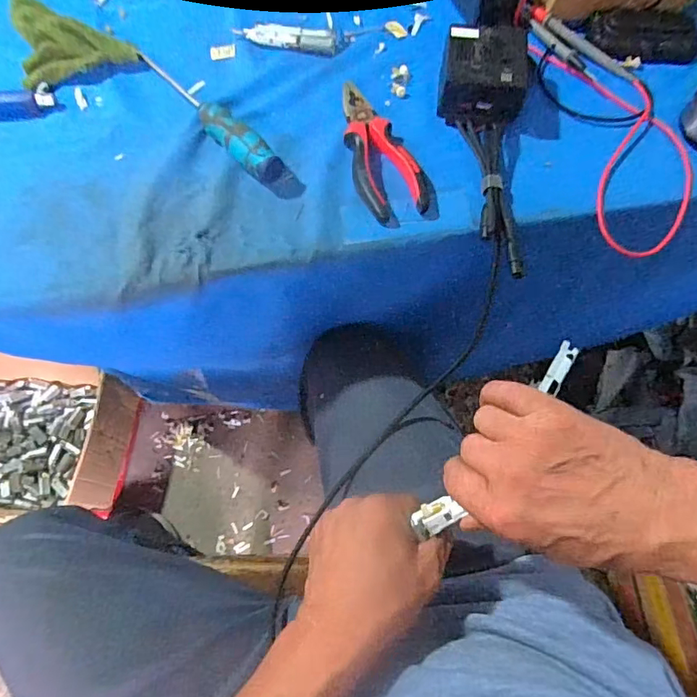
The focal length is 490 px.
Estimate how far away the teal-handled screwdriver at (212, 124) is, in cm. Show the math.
Edges: (138, 52), (275, 181)
Actual span parallel to the image plane ≈ 17.6 cm
Apparent span = √((275 - 138)² + (181 - 52)²) = 188 px
Depth = focal length · actual span / apparent span = 490 · 17.6 / 188 = 45.9 cm
